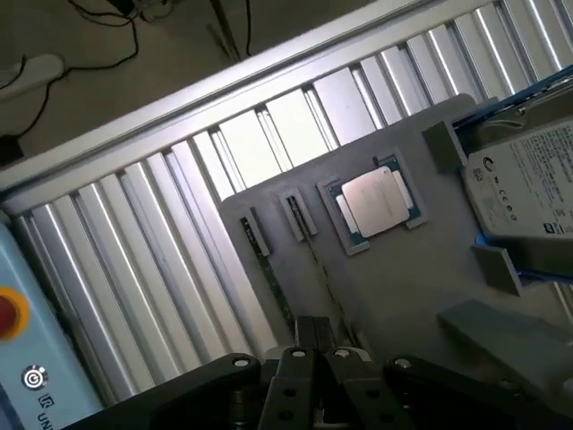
Find the depth of the surface at (353,254). No need to be exact.
Answer:
263 mm
Tell me how far it is between the processor chip at (376,202) and the surface at (217,352). No need to be exact.
Answer:
167 mm
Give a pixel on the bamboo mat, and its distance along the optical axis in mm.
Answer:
not in view
Any silver hard drive in view? Write 1 for yes and 0 for no.
Answer:
1
Where in the image can you see a grey tray?
Answer:
(402,288)
Give the depth of the surface at (26,394) relative to the camera. No need to be exact.
Answer:
238 mm
